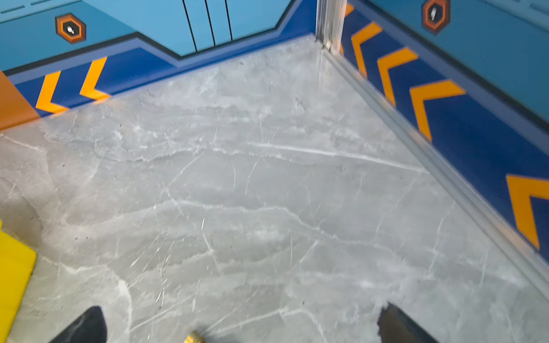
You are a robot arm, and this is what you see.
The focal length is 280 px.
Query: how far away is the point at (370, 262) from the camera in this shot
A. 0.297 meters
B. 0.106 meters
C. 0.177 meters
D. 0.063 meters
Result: A. 0.297 meters
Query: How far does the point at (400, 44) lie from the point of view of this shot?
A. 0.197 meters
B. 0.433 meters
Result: B. 0.433 meters
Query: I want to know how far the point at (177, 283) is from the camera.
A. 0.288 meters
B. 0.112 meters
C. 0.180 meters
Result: A. 0.288 meters
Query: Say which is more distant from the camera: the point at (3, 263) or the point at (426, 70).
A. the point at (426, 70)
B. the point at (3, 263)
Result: A. the point at (426, 70)
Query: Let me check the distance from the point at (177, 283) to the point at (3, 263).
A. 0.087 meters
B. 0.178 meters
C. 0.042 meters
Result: B. 0.178 meters
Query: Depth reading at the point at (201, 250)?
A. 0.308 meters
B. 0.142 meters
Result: A. 0.308 meters
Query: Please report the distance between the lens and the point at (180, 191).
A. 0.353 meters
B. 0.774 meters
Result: A. 0.353 meters
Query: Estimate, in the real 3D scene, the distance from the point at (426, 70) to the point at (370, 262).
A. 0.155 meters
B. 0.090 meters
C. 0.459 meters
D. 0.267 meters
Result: D. 0.267 meters
